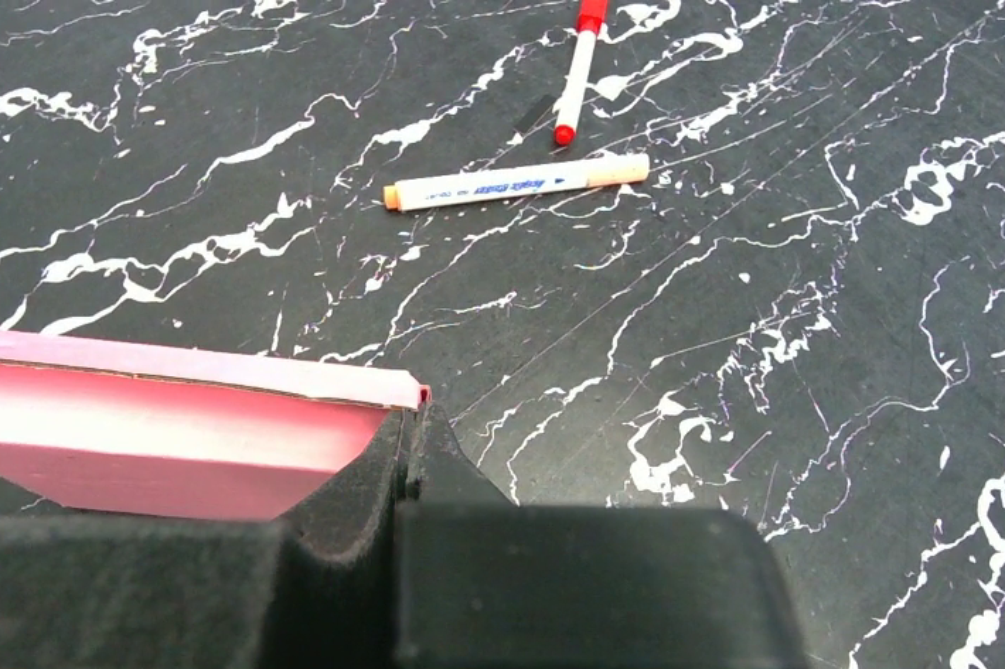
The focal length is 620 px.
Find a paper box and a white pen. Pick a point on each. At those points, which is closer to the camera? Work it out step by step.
Paper box: pixel (126, 427), depth ≈ 15.0 cm
White pen: pixel (452, 190), depth ≈ 27.2 cm
Depths: 15.0 < 27.2
Closer: paper box
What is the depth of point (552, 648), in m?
0.029
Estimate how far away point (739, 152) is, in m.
0.298
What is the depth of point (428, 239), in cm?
27.1
